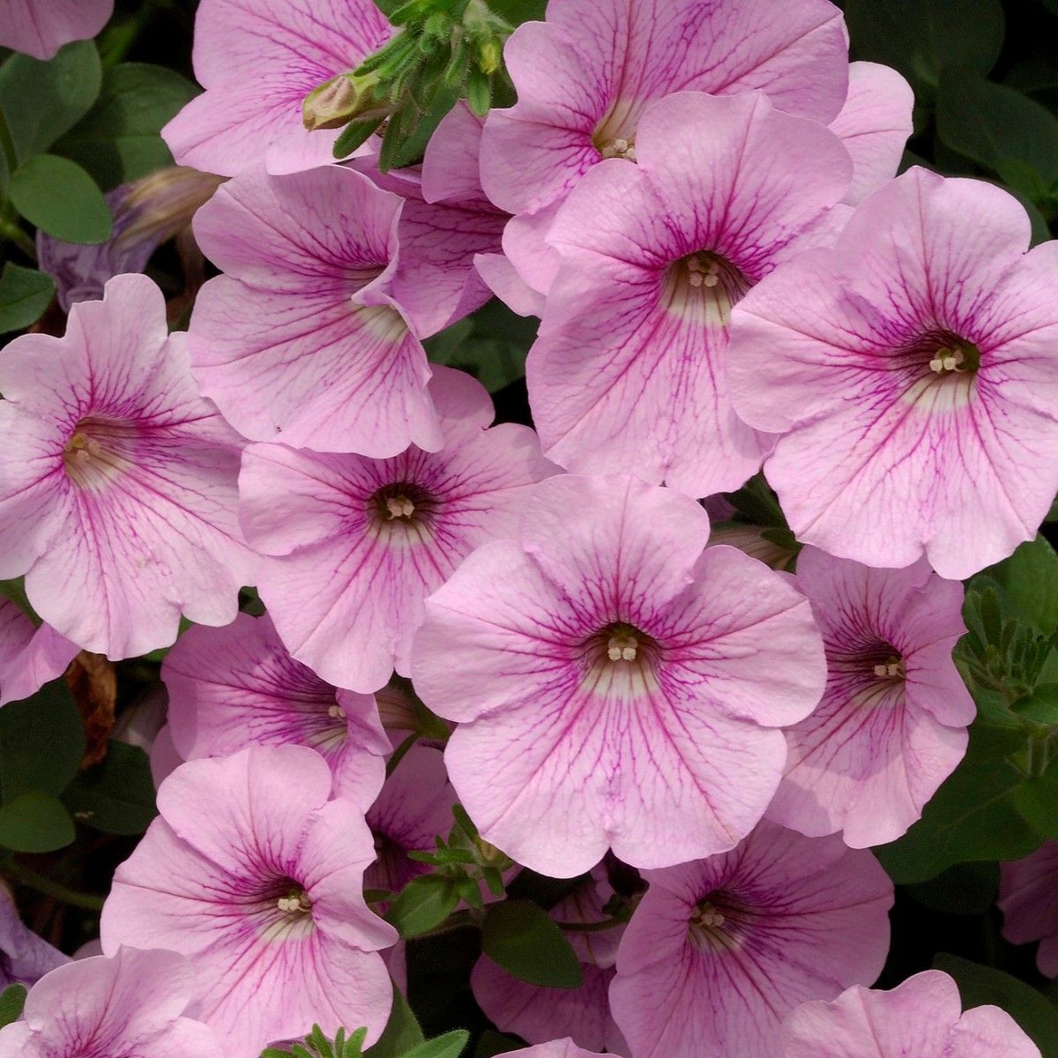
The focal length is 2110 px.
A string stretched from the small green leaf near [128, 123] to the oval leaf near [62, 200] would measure 1.2 in.
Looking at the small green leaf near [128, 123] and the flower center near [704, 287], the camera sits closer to the flower center.
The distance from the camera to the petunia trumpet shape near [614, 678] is 12.7 in.
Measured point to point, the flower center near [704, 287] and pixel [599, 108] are 1.3 in apart.
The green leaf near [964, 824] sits 13.4 in from the camera.
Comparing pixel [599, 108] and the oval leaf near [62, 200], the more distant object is the oval leaf near [62, 200].
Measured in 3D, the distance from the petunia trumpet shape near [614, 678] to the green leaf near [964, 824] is 2.5 in.
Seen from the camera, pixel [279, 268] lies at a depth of 13.2 in.
